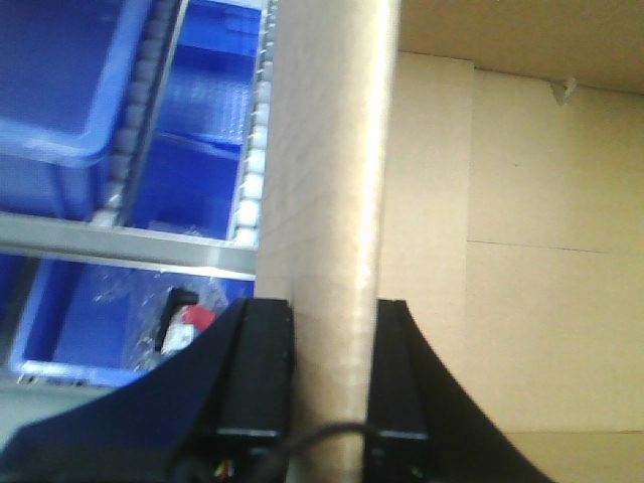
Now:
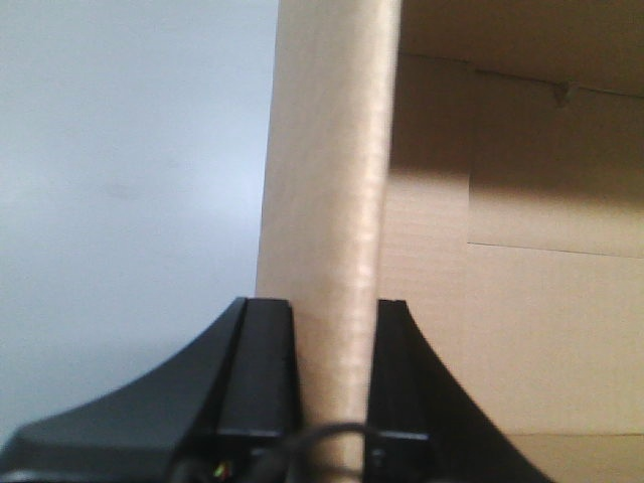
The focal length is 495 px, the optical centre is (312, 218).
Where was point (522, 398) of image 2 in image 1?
[523, 397]
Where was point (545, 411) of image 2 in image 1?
[546, 409]
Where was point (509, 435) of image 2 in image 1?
[508, 433]
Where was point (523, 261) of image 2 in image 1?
[524, 259]
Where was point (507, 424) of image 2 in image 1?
[506, 422]
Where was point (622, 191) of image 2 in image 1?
[622, 190]
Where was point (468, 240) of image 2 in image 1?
[468, 239]
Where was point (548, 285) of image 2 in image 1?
[549, 283]
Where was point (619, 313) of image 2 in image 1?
[619, 312]
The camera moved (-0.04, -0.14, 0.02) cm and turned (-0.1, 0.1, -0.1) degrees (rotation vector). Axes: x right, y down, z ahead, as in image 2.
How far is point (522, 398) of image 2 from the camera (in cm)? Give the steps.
Match in image 1: (523, 397)
Lens distortion: small
Without the rotation = (523, 397) rotated by (0.1, -0.1, 0.1) degrees = (522, 396)
Shift in y = 396 − 398 = -2 px, too small to triangulate
Depth ≈ 33.9 cm
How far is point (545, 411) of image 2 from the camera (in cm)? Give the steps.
Match in image 1: (546, 409)
Lens distortion: small
Without the rotation = (546, 409) rotated by (0.1, -0.1, 0.1) degrees = (544, 408)
Shift in y = 408 − 411 = -3 px, too small to triangulate
Depth ≈ 34.1 cm
